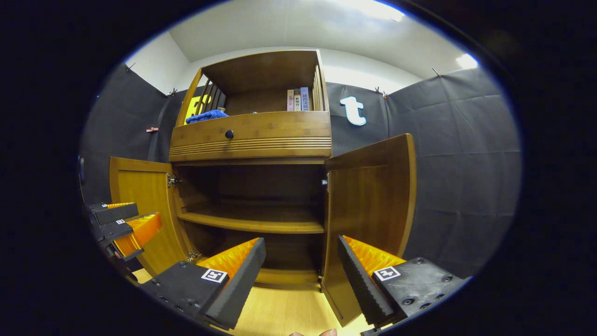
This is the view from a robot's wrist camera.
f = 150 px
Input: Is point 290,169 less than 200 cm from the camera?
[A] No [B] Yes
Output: B
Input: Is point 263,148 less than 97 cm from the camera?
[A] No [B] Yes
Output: B
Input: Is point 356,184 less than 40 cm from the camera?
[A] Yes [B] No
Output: A
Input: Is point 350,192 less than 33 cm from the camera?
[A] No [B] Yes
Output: B
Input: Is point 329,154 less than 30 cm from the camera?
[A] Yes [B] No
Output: B
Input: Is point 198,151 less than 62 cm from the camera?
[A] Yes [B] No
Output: A
